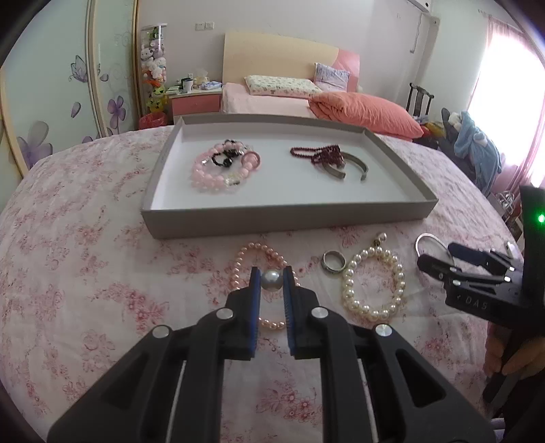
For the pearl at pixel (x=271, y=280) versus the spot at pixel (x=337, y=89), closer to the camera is the pearl at pixel (x=271, y=280).
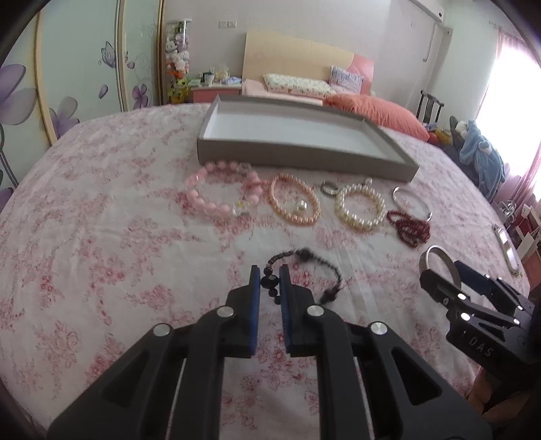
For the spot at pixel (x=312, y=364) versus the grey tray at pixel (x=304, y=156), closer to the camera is the spot at pixel (x=312, y=364).
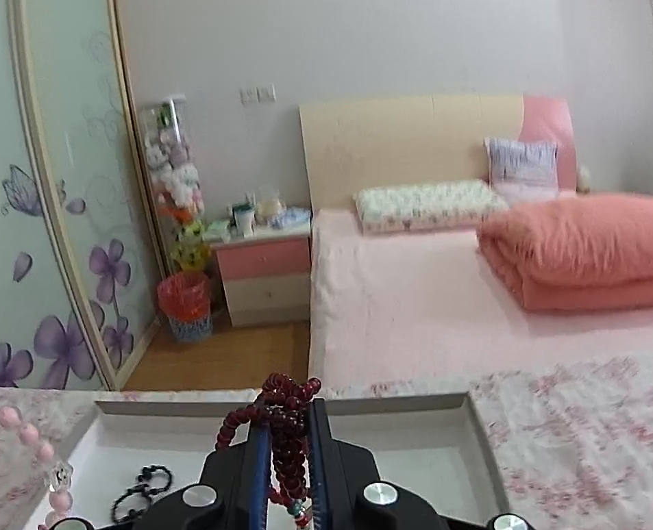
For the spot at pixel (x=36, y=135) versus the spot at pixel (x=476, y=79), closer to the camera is the spot at pixel (x=36, y=135).
